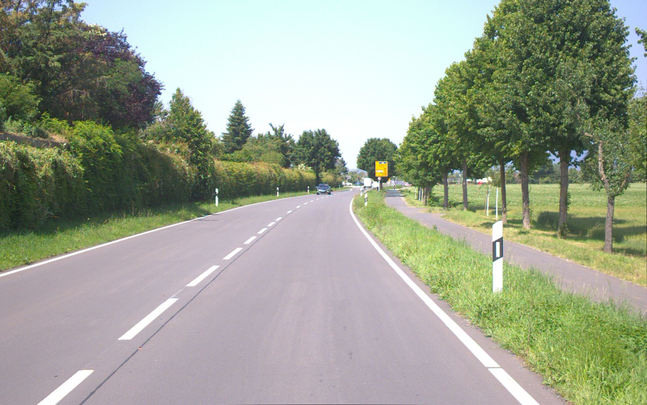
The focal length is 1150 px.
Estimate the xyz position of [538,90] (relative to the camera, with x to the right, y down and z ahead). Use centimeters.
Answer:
(862, -425, 4590)

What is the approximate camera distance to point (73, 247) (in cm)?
2460

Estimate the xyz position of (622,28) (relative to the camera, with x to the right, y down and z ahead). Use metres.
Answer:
(12.09, -6.78, 46.33)

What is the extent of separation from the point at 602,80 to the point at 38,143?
64.8 feet

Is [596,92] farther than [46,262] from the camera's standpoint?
Yes

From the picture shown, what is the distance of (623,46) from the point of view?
45621 millimetres

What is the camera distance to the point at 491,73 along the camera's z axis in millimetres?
54719

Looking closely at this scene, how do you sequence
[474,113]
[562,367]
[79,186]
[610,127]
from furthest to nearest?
[474,113] > [610,127] > [79,186] > [562,367]

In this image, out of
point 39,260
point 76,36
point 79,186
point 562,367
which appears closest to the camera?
point 562,367

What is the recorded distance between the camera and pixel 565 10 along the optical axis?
153 feet

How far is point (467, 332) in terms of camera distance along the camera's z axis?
11994 mm

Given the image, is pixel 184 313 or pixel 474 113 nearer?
pixel 184 313

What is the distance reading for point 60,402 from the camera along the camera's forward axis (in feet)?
26.4

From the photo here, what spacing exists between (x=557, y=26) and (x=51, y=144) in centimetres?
2237

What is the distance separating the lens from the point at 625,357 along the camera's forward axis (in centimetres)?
854

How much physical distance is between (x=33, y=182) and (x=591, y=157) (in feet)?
87.0

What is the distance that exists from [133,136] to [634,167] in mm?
19128

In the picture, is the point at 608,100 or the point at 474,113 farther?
the point at 474,113

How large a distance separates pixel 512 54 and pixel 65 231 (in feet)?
97.2

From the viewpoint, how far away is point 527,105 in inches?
1825

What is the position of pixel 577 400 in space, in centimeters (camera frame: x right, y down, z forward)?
(179, 140, 806)

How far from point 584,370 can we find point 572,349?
1.03 m

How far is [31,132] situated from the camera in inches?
1248
